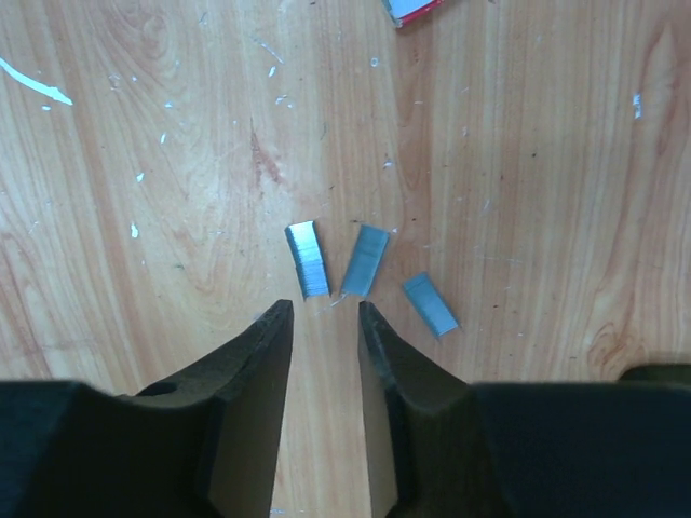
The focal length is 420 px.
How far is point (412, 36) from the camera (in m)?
0.157
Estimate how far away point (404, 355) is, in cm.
9.5
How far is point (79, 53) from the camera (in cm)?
16.6
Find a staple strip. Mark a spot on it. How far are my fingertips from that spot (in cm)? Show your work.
Where the fingertips would meet: at (324, 311), depth ≈ 14.9 cm
Staple strip: at (423, 296), depth ≈ 19.4 cm
Forward = object depth - fingertip depth = 19.4 - 14.9 = 4.5 cm
Right of the fingertips ≈ 4.4 cm
Down from the fingertips ≈ -0.1 cm
Total distance = sqrt(forward^2 + right^2 + down^2) = sqrt(4.5^2 + 4.4^2 + (-0.1)^2) = 6.3 cm
